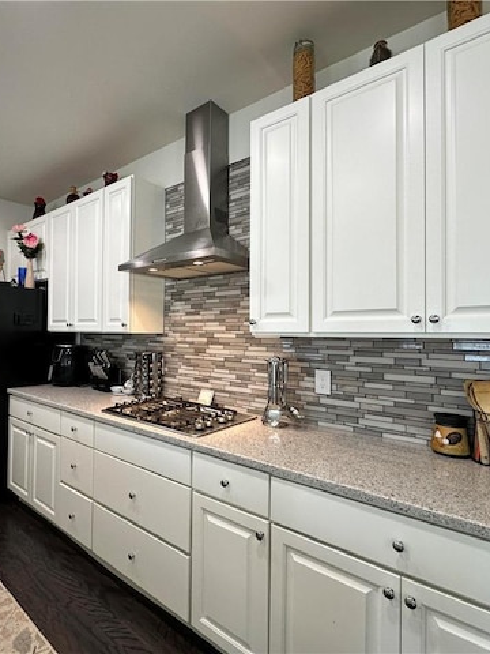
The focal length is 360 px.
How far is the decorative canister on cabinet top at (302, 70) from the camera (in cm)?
162.0
